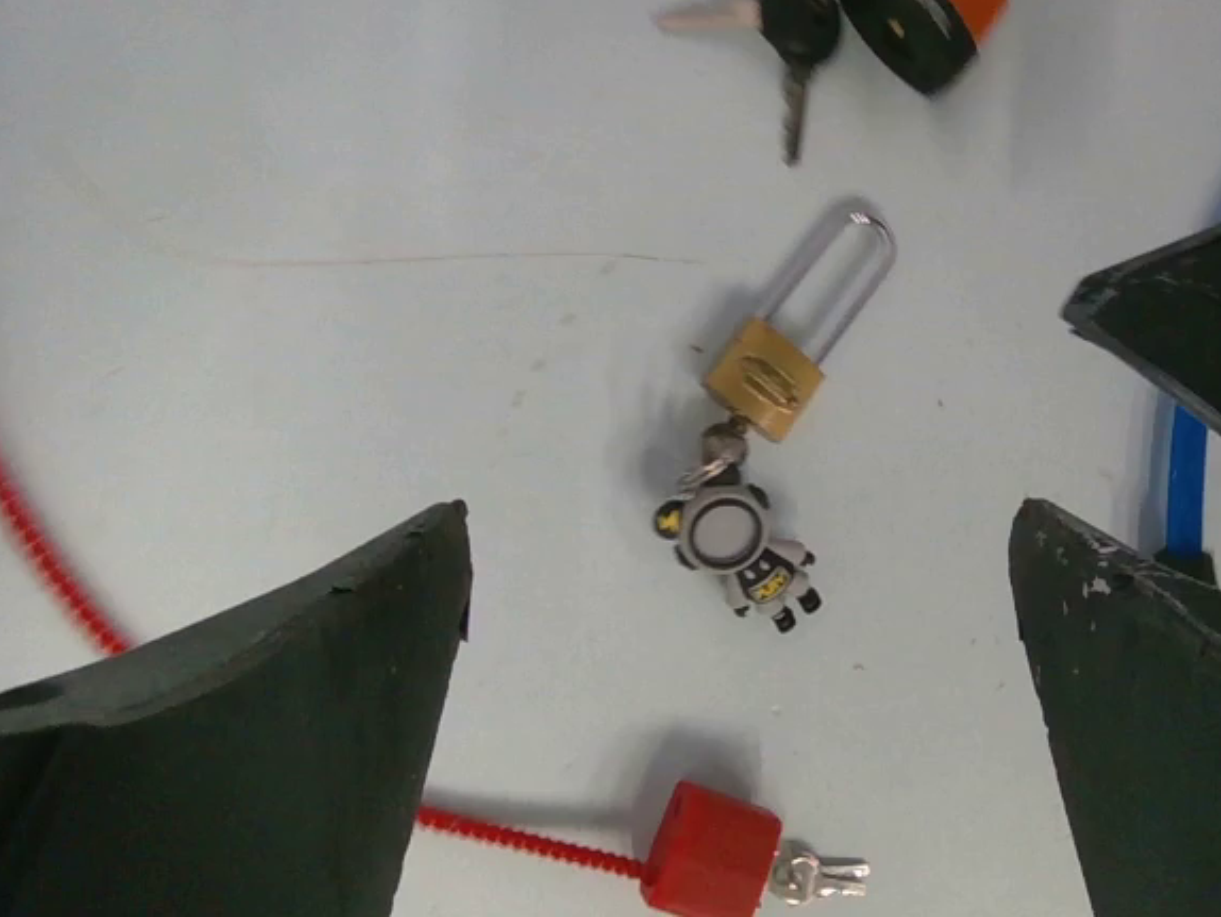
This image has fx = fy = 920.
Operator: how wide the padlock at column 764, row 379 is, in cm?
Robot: 2.7 cm.
